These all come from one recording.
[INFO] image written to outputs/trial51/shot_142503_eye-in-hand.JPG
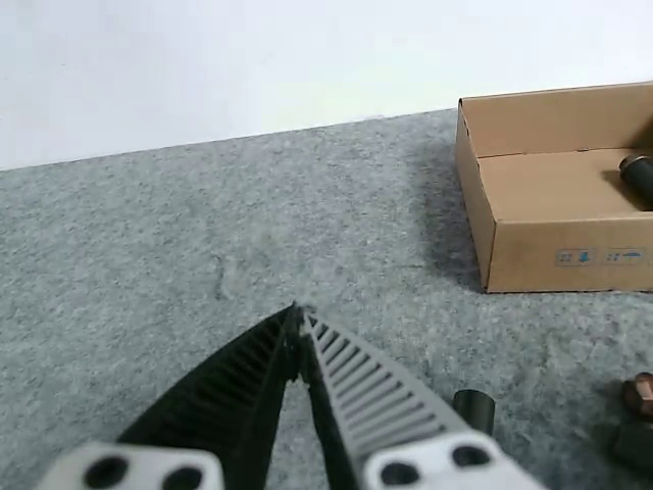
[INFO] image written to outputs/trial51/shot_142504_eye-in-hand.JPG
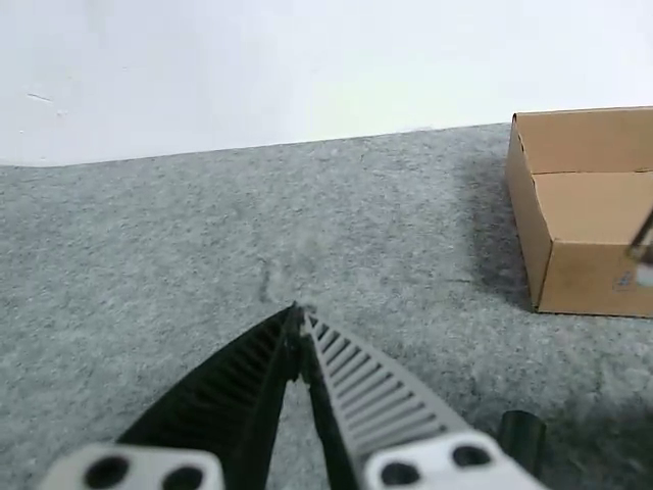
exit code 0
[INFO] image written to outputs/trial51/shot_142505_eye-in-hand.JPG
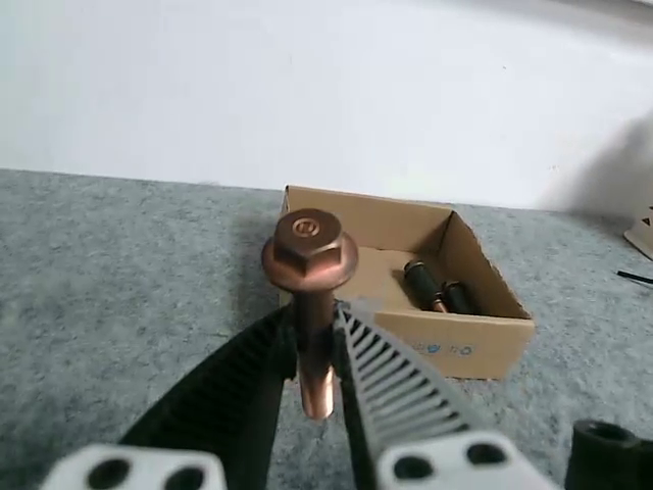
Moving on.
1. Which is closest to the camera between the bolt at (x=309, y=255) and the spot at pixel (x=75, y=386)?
The closer one is the bolt at (x=309, y=255).
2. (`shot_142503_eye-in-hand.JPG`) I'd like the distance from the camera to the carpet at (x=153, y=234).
0.350 meters, roughly.
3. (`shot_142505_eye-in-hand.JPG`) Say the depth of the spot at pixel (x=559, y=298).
Around 0.410 meters.
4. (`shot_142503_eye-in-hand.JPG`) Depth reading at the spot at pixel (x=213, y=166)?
Approximately 0.422 meters.
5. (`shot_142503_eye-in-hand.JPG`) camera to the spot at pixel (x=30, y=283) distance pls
The depth is 0.325 meters.
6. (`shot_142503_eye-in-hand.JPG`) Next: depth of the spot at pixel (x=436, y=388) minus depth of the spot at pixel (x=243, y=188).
I'd say -0.166 meters.
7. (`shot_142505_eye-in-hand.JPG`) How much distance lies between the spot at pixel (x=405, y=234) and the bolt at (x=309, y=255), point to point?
Close to 0.321 meters.
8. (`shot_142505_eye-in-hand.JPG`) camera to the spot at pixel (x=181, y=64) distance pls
About 0.395 meters.
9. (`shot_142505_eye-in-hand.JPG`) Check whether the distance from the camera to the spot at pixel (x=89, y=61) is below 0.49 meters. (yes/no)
yes
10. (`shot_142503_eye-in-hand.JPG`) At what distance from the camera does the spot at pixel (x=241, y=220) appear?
It's 0.349 meters away.
